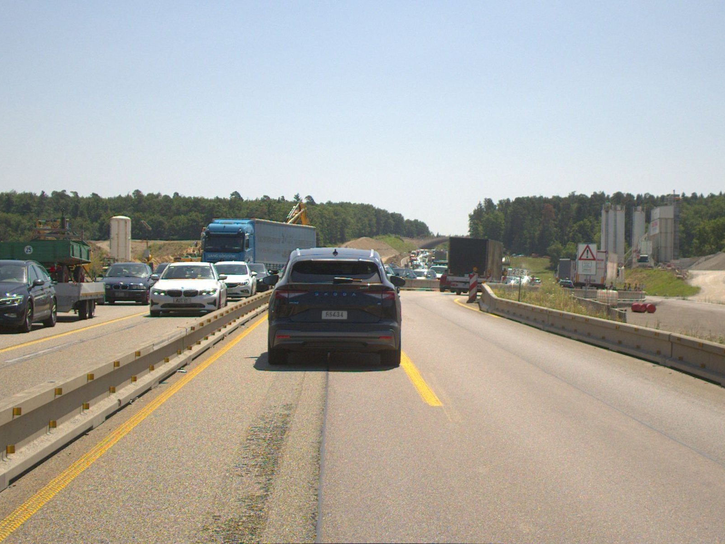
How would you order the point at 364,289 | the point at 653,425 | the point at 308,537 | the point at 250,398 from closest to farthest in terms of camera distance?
1. the point at 308,537
2. the point at 653,425
3. the point at 250,398
4. the point at 364,289

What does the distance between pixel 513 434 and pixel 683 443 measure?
149 centimetres

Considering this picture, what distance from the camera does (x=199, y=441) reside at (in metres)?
12.6

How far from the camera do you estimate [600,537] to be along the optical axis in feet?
27.9

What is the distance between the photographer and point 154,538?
8295 mm

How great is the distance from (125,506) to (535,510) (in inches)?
97.8

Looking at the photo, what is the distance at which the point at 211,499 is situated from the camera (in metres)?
9.64

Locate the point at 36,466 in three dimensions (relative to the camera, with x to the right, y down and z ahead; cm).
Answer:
(-222, 131, 1057)

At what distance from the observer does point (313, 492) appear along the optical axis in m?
9.83

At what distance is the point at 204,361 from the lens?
21.9 meters

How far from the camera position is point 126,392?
1506 cm

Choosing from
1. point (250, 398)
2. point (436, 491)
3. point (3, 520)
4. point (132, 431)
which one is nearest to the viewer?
point (3, 520)

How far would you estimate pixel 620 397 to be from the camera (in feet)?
57.5

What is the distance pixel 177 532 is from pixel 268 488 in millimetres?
1616

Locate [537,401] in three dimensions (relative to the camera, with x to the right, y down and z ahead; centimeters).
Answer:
(187, 138, 1661)

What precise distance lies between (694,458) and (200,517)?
4.73 metres

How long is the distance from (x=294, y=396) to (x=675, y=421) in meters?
4.01

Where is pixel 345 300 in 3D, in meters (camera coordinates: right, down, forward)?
(-0.22, 0.36, 19.88)

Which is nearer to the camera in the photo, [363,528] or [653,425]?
[363,528]

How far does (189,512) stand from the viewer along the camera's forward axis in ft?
30.0

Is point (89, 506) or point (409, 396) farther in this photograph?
point (409, 396)

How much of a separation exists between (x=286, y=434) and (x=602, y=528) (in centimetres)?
467

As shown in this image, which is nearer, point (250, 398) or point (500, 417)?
point (500, 417)
